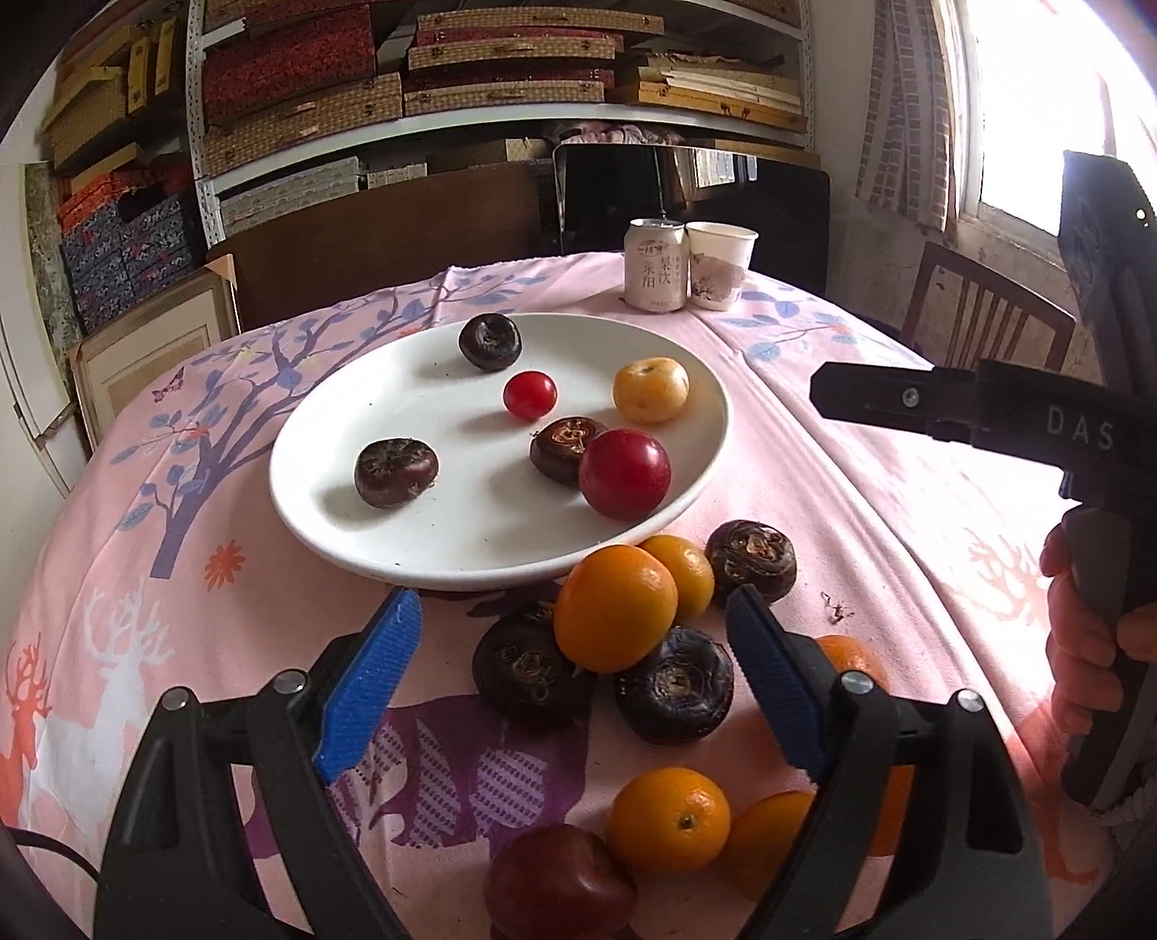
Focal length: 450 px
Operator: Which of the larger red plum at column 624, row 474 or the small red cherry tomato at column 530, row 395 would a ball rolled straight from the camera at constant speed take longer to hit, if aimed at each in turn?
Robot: the small red cherry tomato
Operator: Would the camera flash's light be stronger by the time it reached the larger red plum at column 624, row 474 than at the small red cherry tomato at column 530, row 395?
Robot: yes
